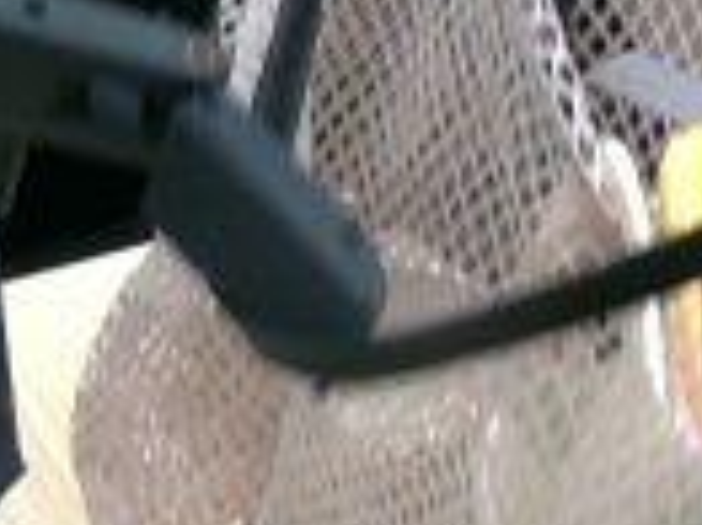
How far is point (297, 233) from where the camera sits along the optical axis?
6.08 inches

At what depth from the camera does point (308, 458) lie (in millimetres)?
275

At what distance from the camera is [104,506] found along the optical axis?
0.976 feet

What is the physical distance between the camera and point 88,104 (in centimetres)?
16.0

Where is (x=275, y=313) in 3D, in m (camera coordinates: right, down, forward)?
(-0.010, 0.007, 0.162)

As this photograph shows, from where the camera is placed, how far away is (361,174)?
281 mm

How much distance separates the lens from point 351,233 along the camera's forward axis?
15.7 cm

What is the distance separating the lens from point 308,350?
16.1 centimetres

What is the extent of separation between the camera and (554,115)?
0.22 m

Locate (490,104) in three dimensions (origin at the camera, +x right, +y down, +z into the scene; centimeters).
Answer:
(2.9, -3.3, 24.0)

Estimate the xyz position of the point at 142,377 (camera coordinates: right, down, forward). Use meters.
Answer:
(-0.050, 0.027, 0.287)

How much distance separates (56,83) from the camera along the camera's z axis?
0.513 feet
